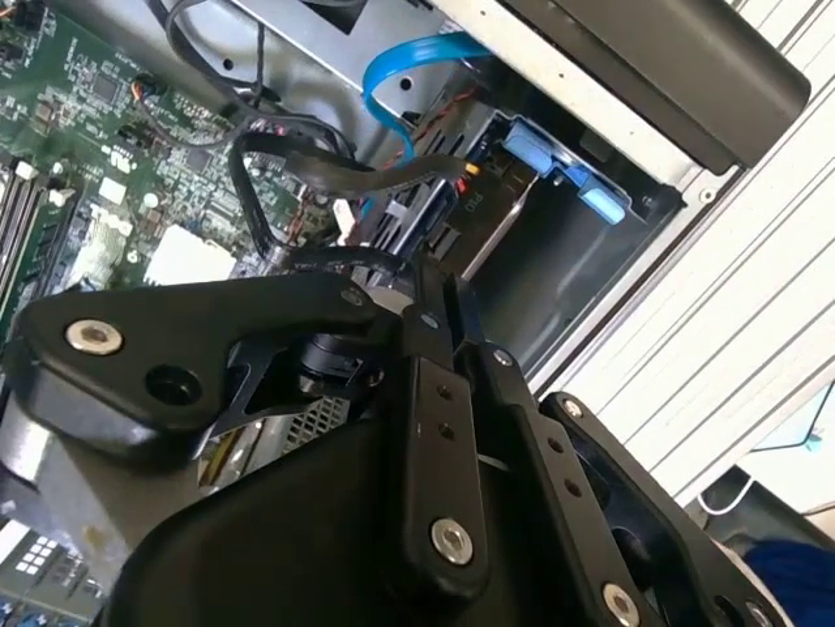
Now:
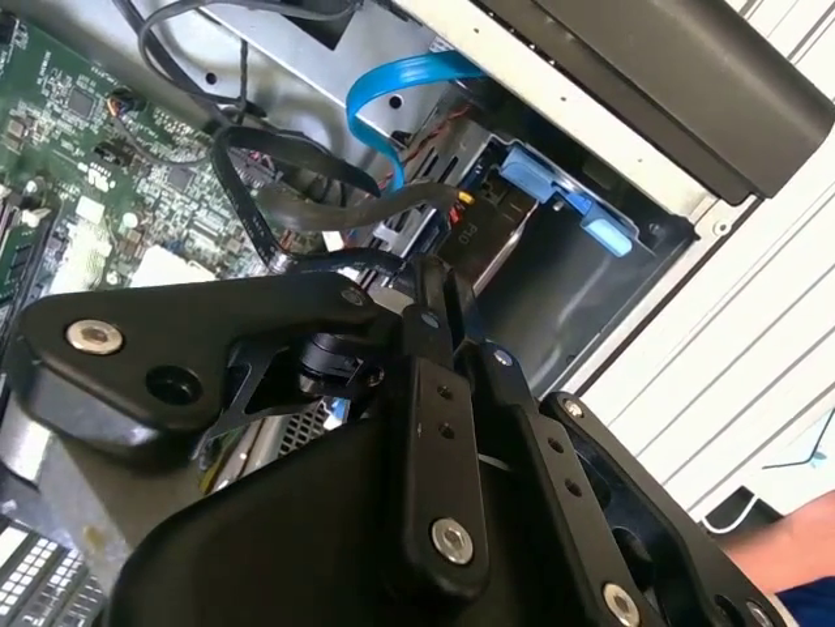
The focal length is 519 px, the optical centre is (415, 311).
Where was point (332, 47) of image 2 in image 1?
[347, 32]
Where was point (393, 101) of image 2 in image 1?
[404, 82]
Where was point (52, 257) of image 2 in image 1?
[76, 237]
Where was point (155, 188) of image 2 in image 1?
[175, 170]
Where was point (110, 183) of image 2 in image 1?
[131, 165]
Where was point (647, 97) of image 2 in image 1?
[638, 74]
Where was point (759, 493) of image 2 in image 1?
[754, 475]
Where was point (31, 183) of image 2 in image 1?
[57, 165]
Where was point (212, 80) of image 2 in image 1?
[229, 66]
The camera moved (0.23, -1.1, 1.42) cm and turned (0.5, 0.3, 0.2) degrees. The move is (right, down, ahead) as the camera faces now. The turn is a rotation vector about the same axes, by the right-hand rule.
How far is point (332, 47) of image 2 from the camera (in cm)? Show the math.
In image 1: (347, 32)
Lens distortion: small
With the camera's turn undone = (347, 32) rotated by (-0.5, -0.3, -0.2) degrees = (344, 38)
Parallax in x = 344 - 332 = 12 px
Pixels from centre = 344 - 415 = -71 px
Depth = (focal length * move right - pixels from centre * move ahead) / parallax = (519 * 0.23 - (-71) * 1.42) / 12 = (119.37 - (-100.82)) / 12 = 220.19 / 12 = 18.3 cm
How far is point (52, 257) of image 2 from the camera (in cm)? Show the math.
In image 1: (76, 237)
Lens distortion: small
With the camera's turn undone = (76, 237) rotated by (-0.5, -0.3, -0.2) degrees = (72, 243)
Parallax in x = 72 - 52 = 20 px
Pixels from centre = 72 - 415 = -343 px
Depth = (focal length * move right - pixels from centre * move ahead) / parallax = (519 * 0.23 - (-343) * 1.42) / 20 = (119.37 - (-487.06)) / 20 = 606.43 / 20 = 30.3 cm
